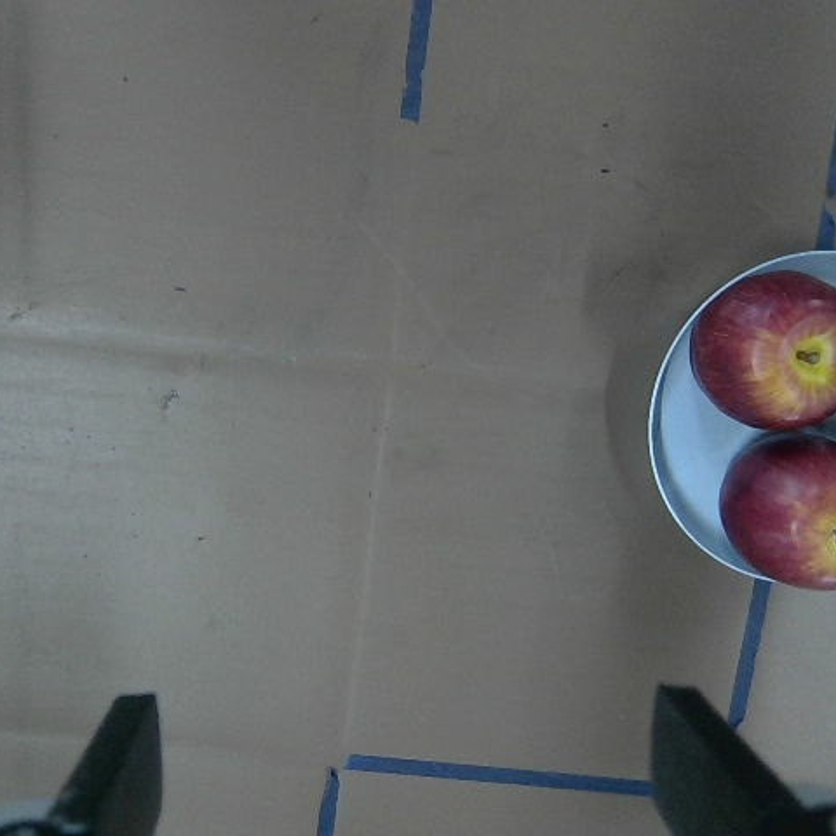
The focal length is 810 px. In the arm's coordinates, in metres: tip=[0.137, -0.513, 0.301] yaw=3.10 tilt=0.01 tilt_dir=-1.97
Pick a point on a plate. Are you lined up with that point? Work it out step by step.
Plate: pixel (695, 439)
Going straight down, the gripper lands at: (362, 476)
Error right in the image ≈ 0.188 m
Error up in the image ≈ 0.019 m
Image right, in the arm's axes = (cos(yaw), sin(yaw)) = (cos(3.10), sin(3.10)) = (-0.999, 0.042)
Image up, in the arm's axes = (-sin(yaw), cos(yaw)) = (-0.042, -0.999)
Move = error right * image right + error up * image up = 0.188 * (-0.999, 0.042) + 0.019 * (-0.042, -0.999) = (-0.189, -0.011) m
Goal = tip + move = (0.137, -0.513) + (-0.189, -0.011) = (-0.052, -0.524) m
Distance to move = sqrt((-0.189)^2 + (-0.011)^2) = 0.189 m
Lined up (within 0.02 m)? 0.189 >= 0.02, so no
